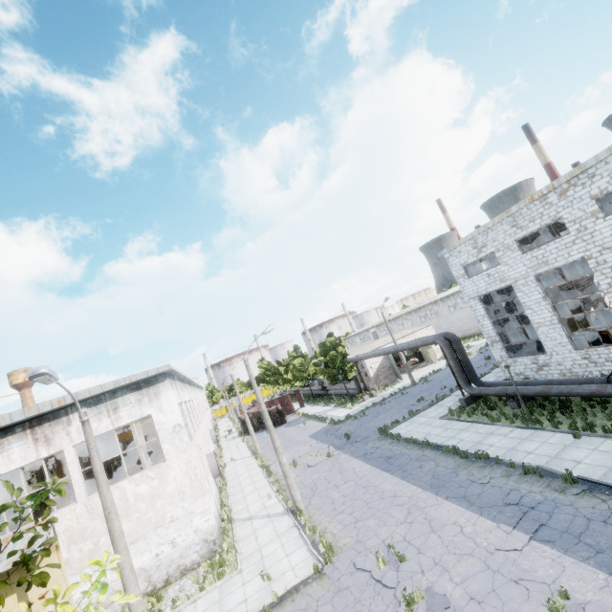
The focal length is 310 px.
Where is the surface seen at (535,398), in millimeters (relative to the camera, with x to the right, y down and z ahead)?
(13740, 5513, 18281)

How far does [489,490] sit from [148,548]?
52.6 feet

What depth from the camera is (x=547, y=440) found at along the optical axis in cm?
1406

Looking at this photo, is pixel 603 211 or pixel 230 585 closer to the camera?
pixel 230 585

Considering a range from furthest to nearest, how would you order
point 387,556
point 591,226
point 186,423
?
point 186,423, point 591,226, point 387,556

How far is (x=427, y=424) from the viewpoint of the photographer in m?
21.8

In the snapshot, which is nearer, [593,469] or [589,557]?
[589,557]

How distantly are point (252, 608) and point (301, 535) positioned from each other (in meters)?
3.73

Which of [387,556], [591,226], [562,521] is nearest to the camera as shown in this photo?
[562,521]

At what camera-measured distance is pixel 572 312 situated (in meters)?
28.3

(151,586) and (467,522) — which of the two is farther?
(151,586)

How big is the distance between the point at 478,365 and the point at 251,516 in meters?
25.7

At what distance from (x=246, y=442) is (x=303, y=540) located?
2932cm

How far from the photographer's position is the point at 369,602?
9.48 meters

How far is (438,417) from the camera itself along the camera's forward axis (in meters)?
22.2

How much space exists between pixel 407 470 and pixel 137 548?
46.4ft

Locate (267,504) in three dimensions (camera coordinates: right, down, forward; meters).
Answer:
(-2.45, 12.53, 19.33)

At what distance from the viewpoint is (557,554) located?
859cm

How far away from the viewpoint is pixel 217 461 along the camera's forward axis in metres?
24.0

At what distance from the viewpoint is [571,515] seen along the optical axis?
9.62 m

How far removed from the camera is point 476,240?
2222 cm

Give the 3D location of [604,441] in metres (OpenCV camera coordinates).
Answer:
(12.12, 5.49, 12.41)

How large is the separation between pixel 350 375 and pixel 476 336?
2338 cm
